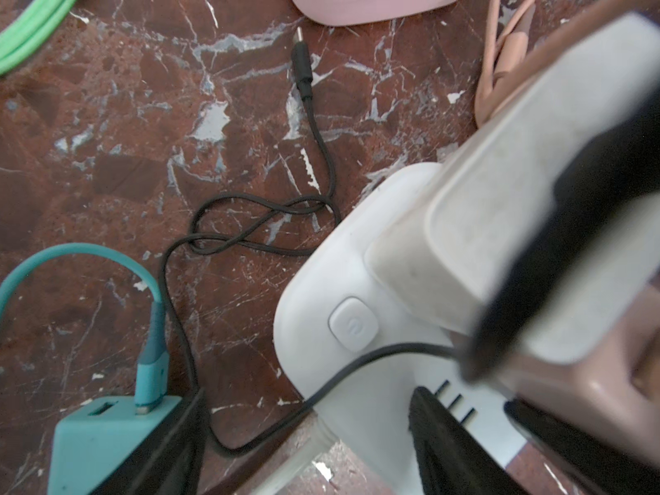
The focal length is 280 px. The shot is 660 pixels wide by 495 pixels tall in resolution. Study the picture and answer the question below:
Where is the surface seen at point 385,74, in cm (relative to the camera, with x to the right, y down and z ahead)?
(2.7, -8.0, 14.0)

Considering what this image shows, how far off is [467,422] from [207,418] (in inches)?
3.61

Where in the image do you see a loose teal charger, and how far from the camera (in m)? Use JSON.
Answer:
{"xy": [107, 441], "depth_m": 0.094}

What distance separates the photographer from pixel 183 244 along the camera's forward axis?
12.4 cm

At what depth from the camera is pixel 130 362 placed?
0.390 ft

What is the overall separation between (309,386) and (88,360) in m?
0.10

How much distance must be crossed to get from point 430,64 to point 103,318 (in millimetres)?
193

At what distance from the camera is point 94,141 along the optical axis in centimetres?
12.3

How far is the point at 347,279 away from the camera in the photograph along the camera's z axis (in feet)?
0.32

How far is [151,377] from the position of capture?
0.10 m

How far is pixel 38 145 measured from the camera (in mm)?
120

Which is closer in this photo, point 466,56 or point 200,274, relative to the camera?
point 200,274

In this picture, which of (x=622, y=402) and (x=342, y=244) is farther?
(x=342, y=244)

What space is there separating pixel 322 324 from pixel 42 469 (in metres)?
0.14

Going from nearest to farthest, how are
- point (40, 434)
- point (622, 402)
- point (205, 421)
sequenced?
point (622, 402)
point (205, 421)
point (40, 434)

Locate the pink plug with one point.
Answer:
(583, 385)

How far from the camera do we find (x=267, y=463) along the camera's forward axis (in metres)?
0.12

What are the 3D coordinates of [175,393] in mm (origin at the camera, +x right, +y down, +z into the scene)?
(-70, 62, 120)

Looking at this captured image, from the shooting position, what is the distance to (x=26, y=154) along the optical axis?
0.391ft
